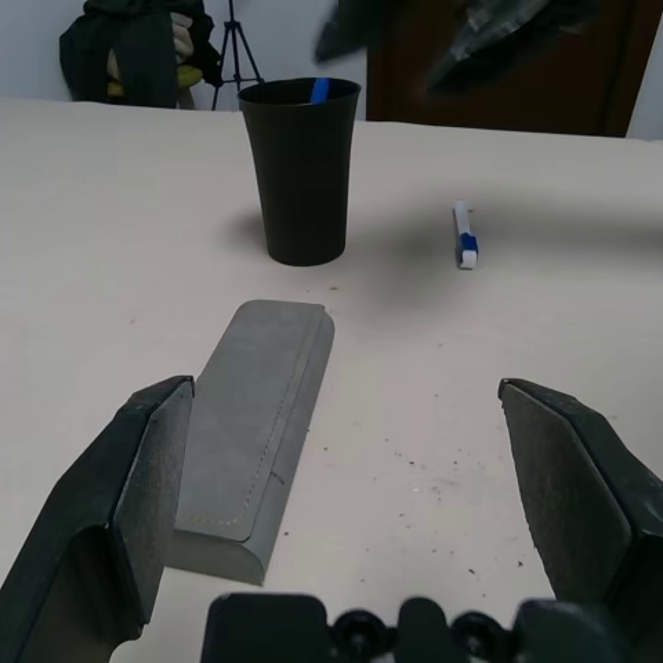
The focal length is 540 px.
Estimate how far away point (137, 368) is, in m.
0.307
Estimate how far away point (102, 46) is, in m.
1.497
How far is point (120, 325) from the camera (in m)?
0.344
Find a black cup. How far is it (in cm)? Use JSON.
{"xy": [299, 170], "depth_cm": 34.6}
